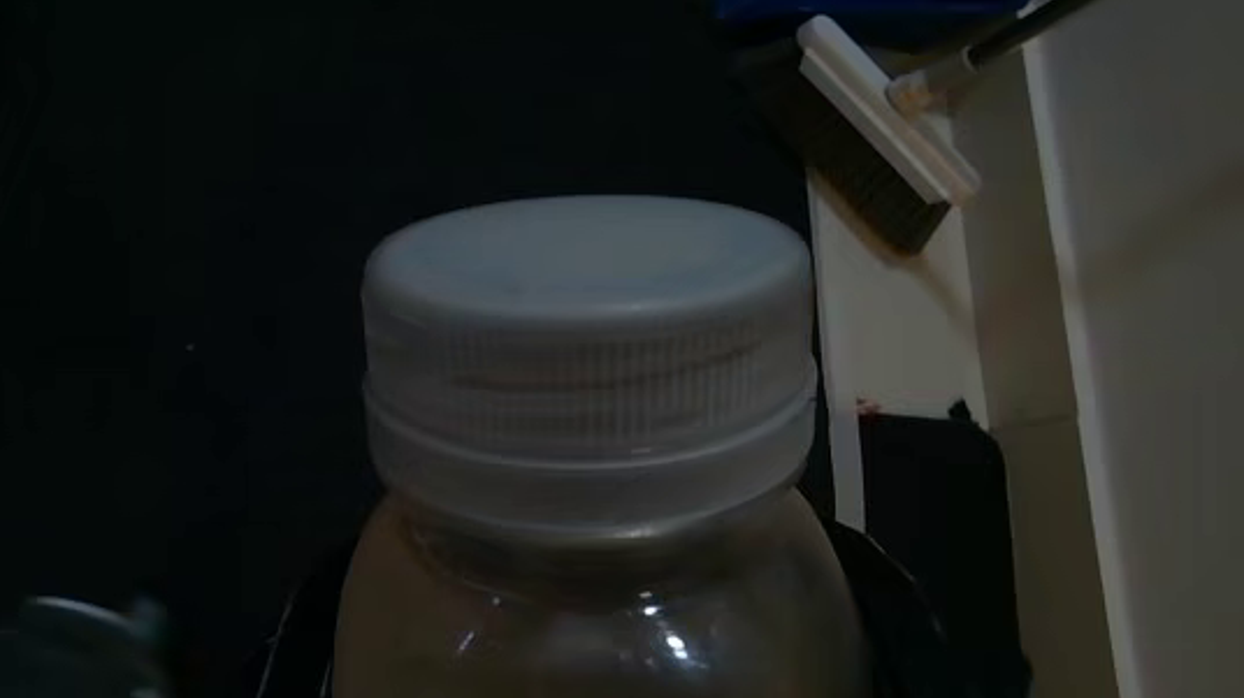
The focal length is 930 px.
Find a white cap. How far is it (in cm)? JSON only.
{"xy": [590, 365], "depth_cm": 5.9}
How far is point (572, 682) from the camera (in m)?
0.062
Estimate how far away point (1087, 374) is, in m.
0.417
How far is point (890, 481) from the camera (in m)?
0.424
